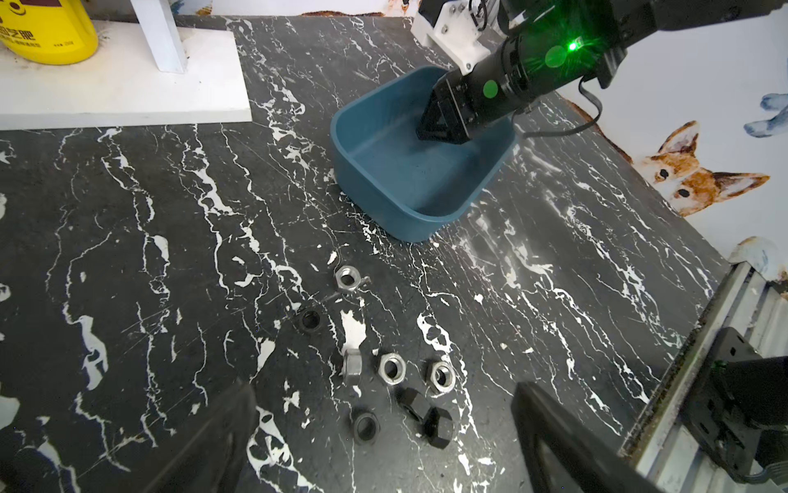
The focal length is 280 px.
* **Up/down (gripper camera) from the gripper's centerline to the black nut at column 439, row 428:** Down.
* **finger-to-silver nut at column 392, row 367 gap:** 16.2 cm.
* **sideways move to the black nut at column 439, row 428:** 4.2 cm to the right.
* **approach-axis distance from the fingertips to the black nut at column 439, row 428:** 6.7 cm.
